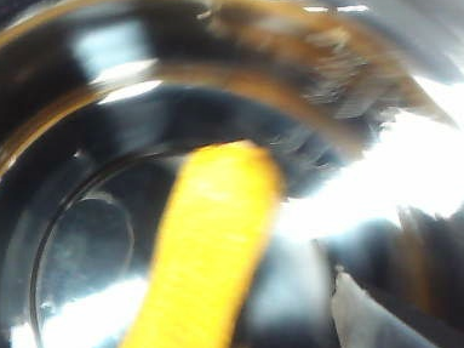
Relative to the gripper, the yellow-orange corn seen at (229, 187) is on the right.
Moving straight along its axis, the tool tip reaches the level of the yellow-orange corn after 0.069 m.
